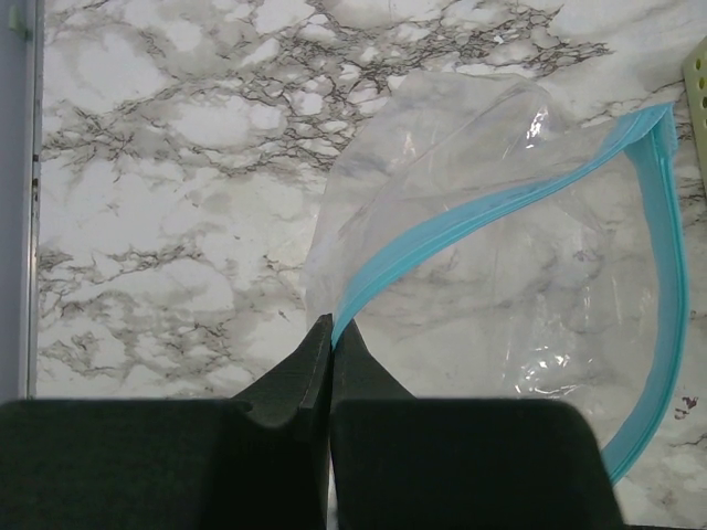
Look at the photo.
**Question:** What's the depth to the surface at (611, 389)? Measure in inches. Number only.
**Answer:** 13.3

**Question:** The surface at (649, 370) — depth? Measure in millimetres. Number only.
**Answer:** 333

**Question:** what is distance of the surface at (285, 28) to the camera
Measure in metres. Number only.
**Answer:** 0.406

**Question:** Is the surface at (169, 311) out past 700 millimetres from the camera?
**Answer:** no

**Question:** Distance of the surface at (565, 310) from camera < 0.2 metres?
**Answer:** no

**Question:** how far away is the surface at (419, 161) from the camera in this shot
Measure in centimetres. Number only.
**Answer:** 38.3

